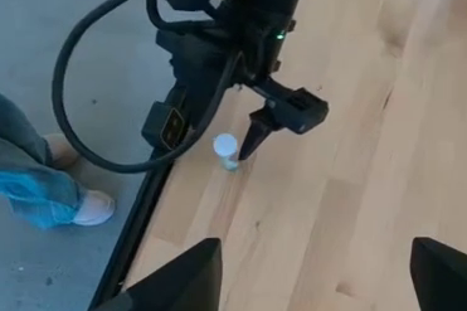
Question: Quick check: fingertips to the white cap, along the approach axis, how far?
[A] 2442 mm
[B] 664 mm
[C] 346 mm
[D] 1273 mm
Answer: C

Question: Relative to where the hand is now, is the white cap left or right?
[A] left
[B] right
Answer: A

